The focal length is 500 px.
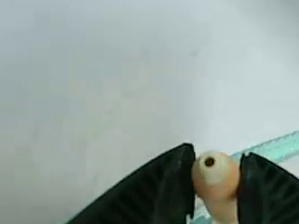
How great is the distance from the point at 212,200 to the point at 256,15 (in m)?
0.308

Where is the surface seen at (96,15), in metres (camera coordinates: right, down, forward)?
(-0.041, -0.077, 0.413)

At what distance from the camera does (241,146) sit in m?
0.371

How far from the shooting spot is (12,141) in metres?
0.374

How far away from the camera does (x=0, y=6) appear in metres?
0.415

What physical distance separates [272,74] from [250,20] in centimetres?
5.2

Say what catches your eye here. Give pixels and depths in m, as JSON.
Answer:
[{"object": "small cream bead", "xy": [212, 184], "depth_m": 0.131}]

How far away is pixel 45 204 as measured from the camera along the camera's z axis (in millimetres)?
356

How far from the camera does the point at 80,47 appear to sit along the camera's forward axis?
402 millimetres

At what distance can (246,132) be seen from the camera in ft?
1.230

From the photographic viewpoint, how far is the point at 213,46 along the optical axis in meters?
0.403

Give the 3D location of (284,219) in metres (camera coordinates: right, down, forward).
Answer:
(0.028, 0.023, 0.104)

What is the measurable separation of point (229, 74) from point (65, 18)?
0.135 metres

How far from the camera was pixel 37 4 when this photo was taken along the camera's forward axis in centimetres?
41.6

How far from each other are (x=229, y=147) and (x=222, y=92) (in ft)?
0.147
